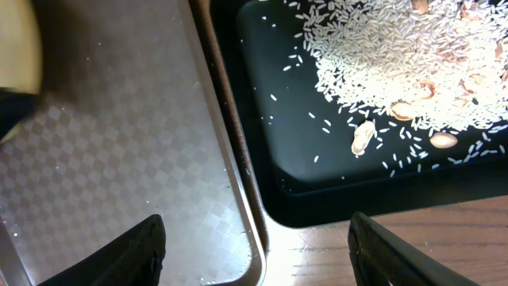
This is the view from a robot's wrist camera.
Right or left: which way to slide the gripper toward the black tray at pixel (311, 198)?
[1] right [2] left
[1] right
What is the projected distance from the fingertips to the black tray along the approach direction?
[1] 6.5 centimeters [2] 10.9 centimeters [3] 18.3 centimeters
[2] 10.9 centimeters
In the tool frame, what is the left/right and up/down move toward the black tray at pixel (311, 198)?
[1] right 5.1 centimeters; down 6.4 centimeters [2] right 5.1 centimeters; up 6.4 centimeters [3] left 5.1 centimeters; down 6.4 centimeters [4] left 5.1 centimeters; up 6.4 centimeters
[1] right 5.1 centimeters; down 6.4 centimeters
